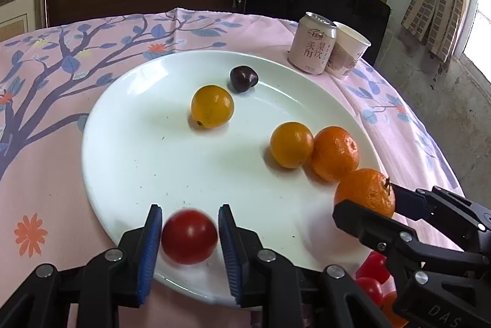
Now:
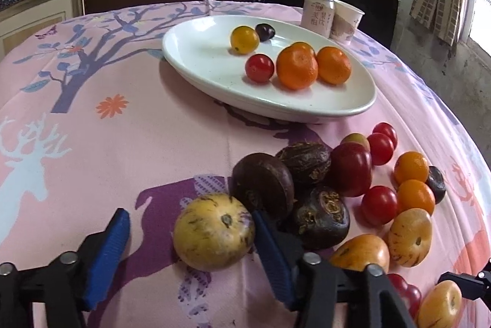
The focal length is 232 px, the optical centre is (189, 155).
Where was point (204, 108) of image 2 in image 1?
hidden
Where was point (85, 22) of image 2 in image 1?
[26, 47]
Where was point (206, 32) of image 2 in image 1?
[158, 86]
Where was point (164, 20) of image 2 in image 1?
[115, 47]
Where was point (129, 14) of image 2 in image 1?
[76, 36]
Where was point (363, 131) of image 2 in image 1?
hidden
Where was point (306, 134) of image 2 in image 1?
hidden
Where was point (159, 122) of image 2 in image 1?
hidden
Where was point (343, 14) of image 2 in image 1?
[345, 44]
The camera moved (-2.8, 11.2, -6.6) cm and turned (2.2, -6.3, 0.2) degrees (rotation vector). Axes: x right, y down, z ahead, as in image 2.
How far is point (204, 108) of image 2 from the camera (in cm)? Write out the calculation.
Same point in image 1: hidden, so can't triangulate
Estimated depth: about 20.4 cm
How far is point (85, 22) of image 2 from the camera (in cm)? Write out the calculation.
Same point in image 1: (26, 47)
Lens distortion: too large to triangulate
Estimated depth: about 40.7 cm
